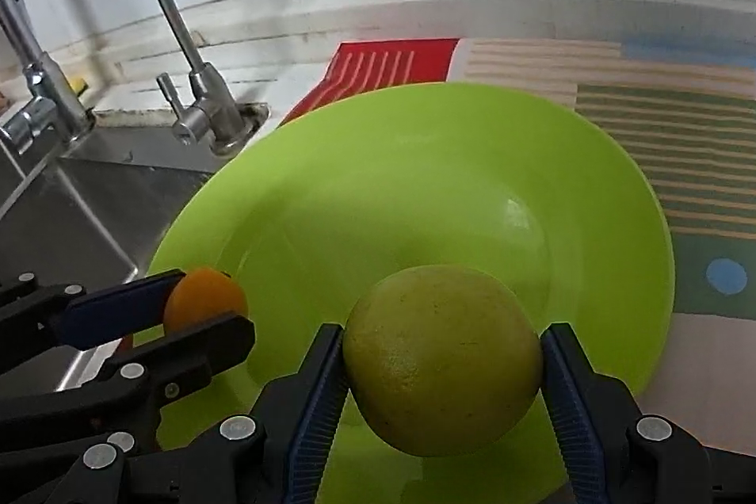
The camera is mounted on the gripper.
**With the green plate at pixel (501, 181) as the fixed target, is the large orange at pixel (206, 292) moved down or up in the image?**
up

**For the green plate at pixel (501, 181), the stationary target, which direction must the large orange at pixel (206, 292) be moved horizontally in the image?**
right

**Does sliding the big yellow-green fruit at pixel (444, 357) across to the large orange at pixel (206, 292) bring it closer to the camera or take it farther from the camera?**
farther

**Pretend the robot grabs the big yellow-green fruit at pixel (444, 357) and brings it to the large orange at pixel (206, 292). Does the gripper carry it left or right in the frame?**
left

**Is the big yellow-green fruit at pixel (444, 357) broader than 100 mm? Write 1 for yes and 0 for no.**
0

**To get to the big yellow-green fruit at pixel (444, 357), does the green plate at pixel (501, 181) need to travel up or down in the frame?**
down

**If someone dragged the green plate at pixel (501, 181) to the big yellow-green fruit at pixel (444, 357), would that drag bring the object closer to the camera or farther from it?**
closer

